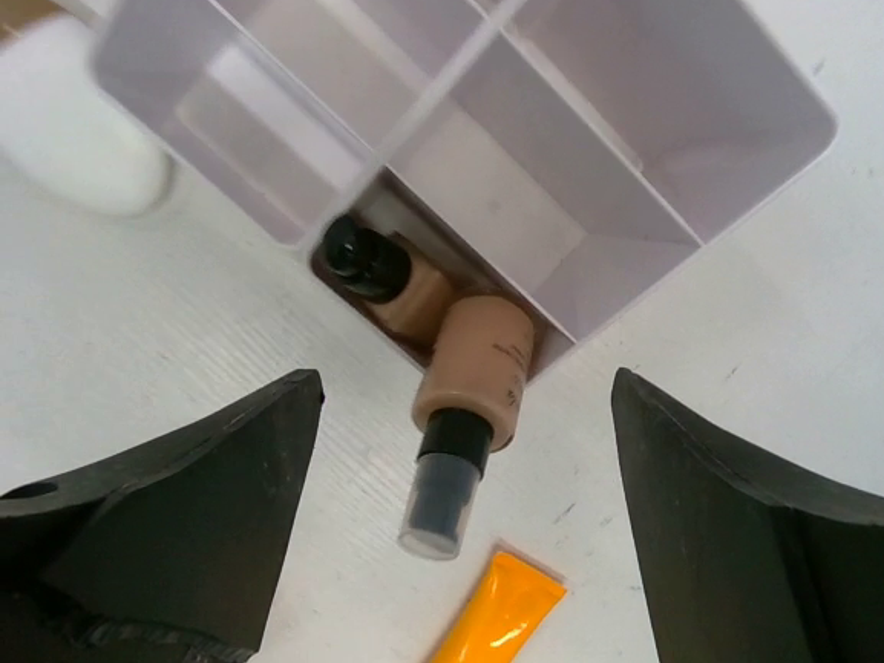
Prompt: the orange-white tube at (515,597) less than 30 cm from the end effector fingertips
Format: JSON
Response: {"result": true}

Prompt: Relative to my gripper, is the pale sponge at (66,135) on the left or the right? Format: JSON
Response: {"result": "left"}

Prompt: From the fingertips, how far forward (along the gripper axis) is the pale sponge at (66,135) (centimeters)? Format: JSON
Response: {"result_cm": 13.1}

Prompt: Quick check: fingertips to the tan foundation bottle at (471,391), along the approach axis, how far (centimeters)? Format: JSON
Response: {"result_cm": 2.3}

